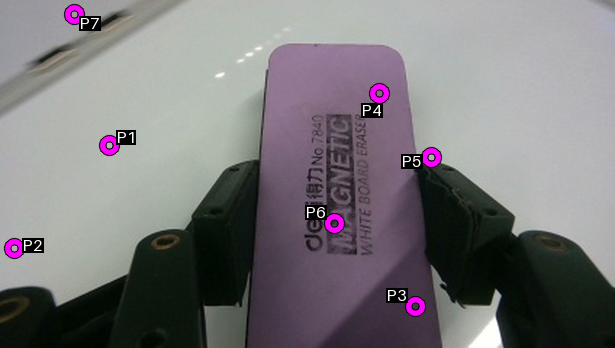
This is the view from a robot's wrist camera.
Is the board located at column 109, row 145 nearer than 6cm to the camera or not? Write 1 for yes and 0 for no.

0

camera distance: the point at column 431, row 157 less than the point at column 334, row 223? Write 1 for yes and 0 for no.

0

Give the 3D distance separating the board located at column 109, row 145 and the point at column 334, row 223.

11cm.

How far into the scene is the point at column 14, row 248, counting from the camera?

12cm.

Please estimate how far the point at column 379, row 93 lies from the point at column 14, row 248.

15cm.

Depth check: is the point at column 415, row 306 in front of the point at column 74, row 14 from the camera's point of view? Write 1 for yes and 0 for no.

1

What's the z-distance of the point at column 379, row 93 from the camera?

10cm.

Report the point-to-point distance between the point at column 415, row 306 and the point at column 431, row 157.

7cm.

